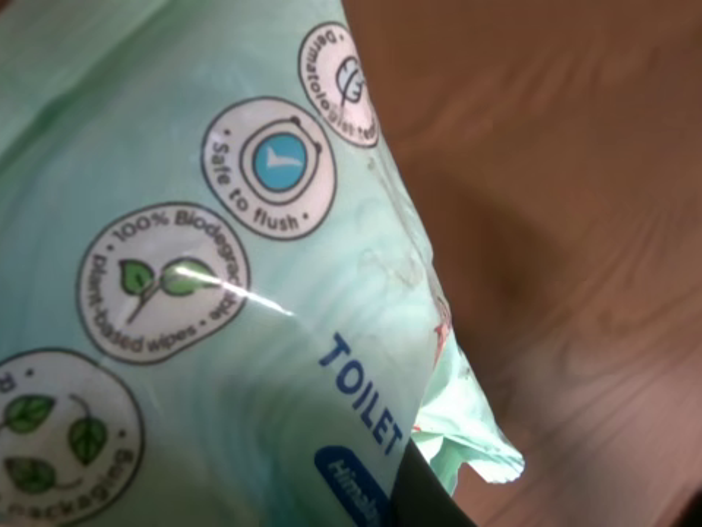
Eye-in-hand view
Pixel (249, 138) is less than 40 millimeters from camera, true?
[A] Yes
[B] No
B
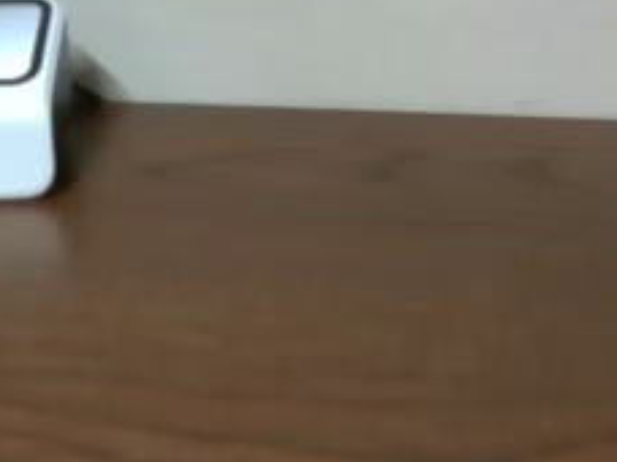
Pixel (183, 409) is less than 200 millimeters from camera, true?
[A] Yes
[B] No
B
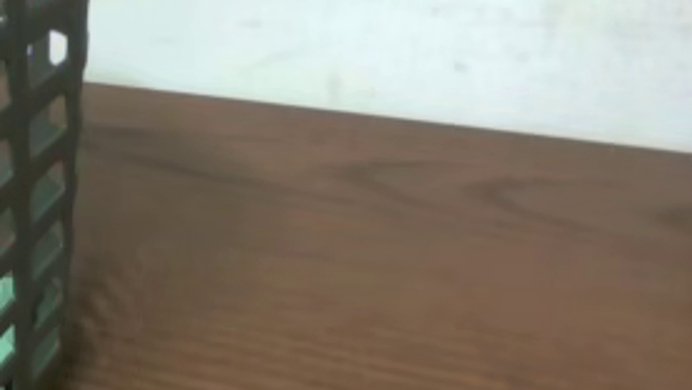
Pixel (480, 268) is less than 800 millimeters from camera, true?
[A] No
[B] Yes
B
